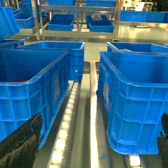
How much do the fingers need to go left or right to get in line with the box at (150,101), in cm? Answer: 9.7 cm right
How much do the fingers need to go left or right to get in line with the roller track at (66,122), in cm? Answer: 7.8 cm left
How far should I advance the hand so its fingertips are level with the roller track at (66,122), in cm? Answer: 23.2 cm
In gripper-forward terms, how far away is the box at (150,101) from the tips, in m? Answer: 0.125 m
